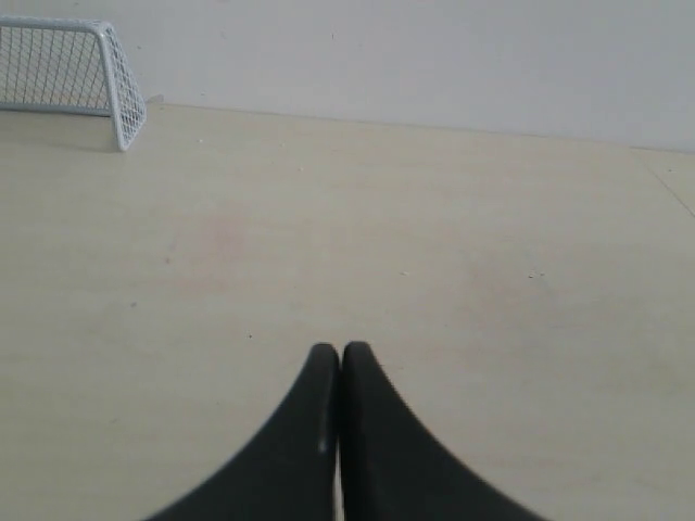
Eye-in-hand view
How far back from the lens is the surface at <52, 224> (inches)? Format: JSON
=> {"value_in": 17.7}
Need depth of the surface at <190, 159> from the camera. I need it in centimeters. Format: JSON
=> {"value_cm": 56.3}
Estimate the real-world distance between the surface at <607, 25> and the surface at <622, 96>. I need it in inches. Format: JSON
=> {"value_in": 3.6}
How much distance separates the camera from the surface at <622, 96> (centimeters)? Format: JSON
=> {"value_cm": 63.9}
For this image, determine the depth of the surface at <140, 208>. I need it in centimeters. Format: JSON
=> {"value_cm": 47.8}
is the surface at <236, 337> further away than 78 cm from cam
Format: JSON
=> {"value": false}
